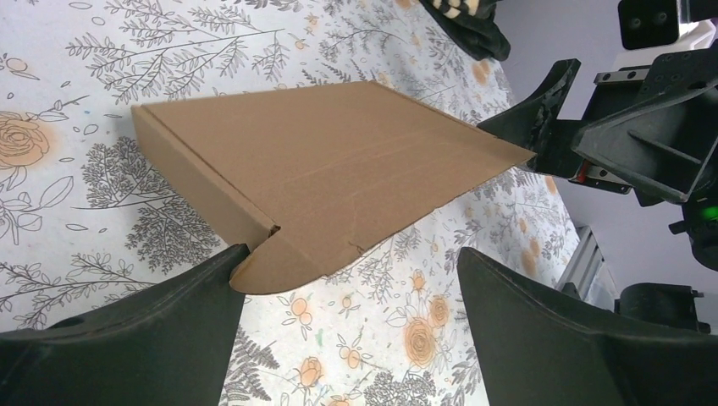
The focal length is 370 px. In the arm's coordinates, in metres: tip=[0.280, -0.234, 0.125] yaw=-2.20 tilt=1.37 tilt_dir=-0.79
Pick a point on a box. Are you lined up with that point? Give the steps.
Box: at (310, 168)
Going straight down, the gripper lands at: (355, 252)
Offset right in the image ~ -0.012 m
Offset up in the image ~ 0.045 m
Image right, in the arm's axes = (cos(yaw), sin(yaw)) = (cos(-2.20), sin(-2.20)) = (-0.589, -0.808)
Image up, in the arm's axes = (-sin(yaw), cos(yaw)) = (0.808, -0.589)
Move = offset right * image right + offset up * image up = -0.012 * (-0.589, -0.808) + 0.045 * (0.808, -0.589) = (0.043, -0.017) m
New position = tip + move = (0.280, -0.234) + (0.043, -0.017) = (0.323, -0.251) m
Distance to move = sqrt(0.043**2 + (-0.017)**2) = 0.046 m
Lined up (within 0.02 m)? 0.046 >= 0.02, so no
